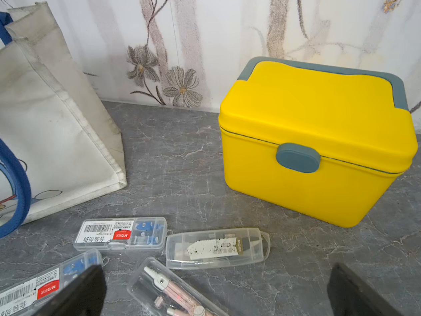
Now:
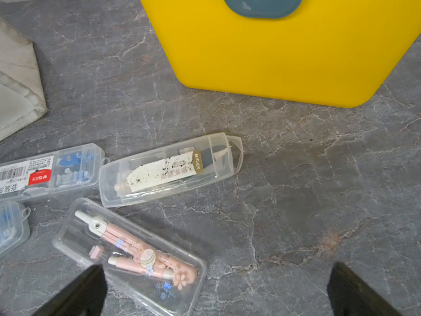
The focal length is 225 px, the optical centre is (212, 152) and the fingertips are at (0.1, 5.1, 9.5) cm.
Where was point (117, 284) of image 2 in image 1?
out of view
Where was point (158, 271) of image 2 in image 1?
out of view
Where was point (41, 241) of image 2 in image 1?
[111, 286]
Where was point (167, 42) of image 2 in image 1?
[229, 164]
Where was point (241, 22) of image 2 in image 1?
[282, 168]
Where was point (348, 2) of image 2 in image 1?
[341, 174]
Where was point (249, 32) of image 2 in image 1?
[285, 173]
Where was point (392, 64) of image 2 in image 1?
[368, 208]
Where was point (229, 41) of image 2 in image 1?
[272, 174]
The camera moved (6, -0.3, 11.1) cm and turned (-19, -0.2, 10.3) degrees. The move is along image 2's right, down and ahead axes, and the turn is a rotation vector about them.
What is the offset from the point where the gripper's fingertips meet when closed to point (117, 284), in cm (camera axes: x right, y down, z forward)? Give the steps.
In image 1: out of view, so can't triangulate
Estimated depth ≈ 19.1 cm
Right of the camera ≈ -8.0 cm
Down from the camera ≈ 10.5 cm
From the fingertips = (right, down, depth) - fingertips = (-8.0, 10.5, 19.1) - (0.1, 5.1, 9.5) = (-8.1, 5.4, 9.6) cm
Would closing now pinch that exact spot? no
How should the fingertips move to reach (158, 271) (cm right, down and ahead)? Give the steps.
In image 1: out of view, so can't triangulate
Estimated depth ≈ 18.4 cm
Right of the camera ≈ -4.4 cm
Down from the camera ≈ 9.1 cm
From the fingertips = (right, down, depth) - fingertips = (-4.4, 9.1, 18.4) - (0.1, 5.1, 9.5) = (-4.5, 4.0, 8.9) cm
Would closing now pinch that exact spot? no
